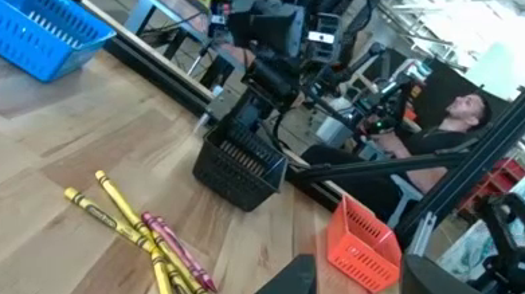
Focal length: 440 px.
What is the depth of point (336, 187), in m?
0.82
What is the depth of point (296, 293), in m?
0.08
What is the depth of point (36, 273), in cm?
28.4
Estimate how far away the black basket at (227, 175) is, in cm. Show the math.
Actual size ≈ 10.4 cm
Edges: (204, 142), (277, 191)
Size in pixels = √((277 − 204)² + (191 − 142)²) = 88 px
Depth = focal length × actual size ÷ size in pixels = 440 × 10.4 ÷ 88 = 52.0 cm
